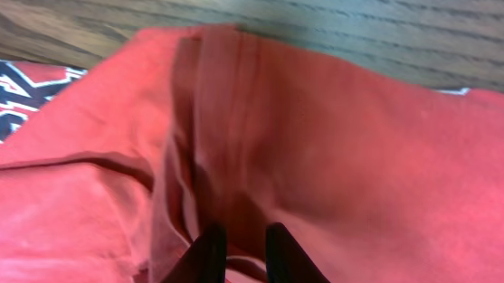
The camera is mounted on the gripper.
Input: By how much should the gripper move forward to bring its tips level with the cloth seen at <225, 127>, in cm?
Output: Around 4.3 centimeters forward.
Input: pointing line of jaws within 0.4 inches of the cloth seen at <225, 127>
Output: No
